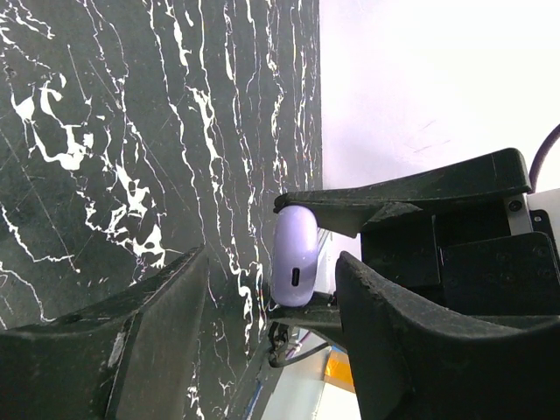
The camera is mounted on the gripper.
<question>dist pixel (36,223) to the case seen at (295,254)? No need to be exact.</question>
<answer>0.12 metres</answer>
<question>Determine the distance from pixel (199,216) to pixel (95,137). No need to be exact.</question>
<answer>0.12 metres</answer>
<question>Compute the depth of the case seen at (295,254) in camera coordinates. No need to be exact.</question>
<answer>0.15 metres</answer>
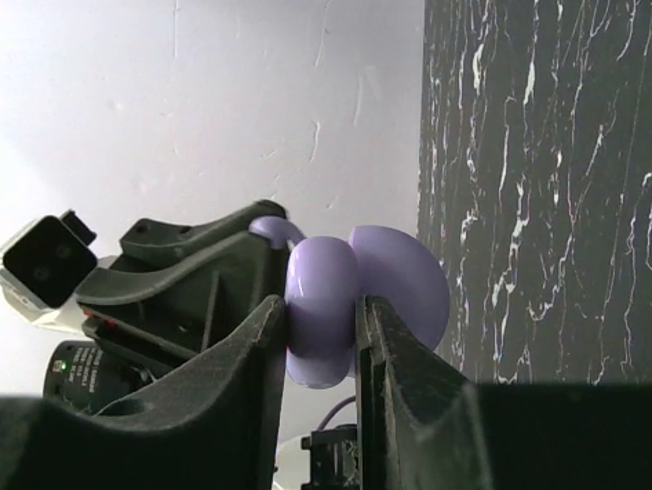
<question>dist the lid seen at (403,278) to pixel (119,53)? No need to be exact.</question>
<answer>0.68 metres</answer>
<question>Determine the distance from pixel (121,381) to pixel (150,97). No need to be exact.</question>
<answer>0.53 metres</answer>
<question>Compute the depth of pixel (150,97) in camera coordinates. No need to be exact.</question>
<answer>0.74 metres</answer>
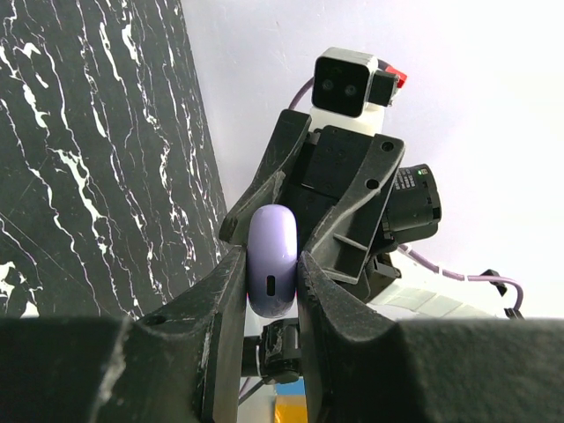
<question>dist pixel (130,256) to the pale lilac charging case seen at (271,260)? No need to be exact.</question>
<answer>0.24 metres</answer>
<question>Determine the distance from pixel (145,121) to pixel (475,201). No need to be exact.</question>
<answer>0.63 metres</answer>
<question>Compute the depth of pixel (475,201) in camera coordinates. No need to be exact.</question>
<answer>0.69 metres</answer>
